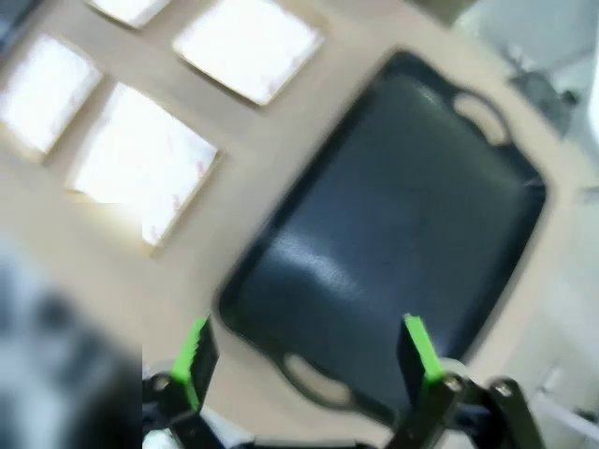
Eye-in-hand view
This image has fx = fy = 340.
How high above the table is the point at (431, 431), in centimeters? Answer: About 29.1 centimeters
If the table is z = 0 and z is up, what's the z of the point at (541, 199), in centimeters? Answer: About 2.1 centimeters
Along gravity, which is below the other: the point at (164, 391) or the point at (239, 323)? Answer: The point at (239, 323)
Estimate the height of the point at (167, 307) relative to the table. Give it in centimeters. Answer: About 0.0 centimeters
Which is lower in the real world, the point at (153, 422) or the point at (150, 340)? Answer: The point at (150, 340)
